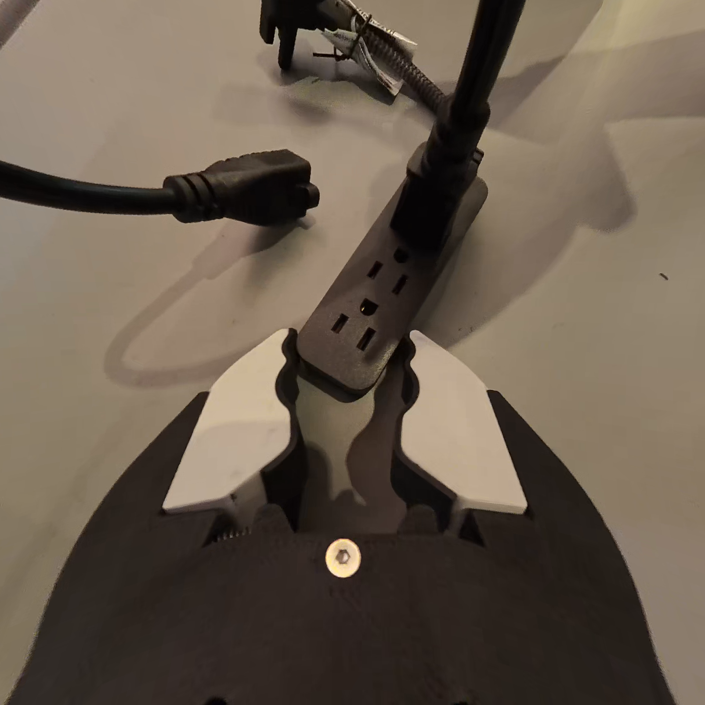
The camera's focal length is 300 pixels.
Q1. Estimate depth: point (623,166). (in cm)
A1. I'd estimate 17.0 centimeters.

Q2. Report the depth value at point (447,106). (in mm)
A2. 87 millimeters from the camera.

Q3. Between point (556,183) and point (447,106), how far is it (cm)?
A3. About 12.1 centimeters.

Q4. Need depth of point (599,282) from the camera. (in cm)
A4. About 15.4 centimeters from the camera.

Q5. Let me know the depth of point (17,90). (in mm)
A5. Maybe 182 millimeters.

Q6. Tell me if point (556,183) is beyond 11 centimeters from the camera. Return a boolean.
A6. true

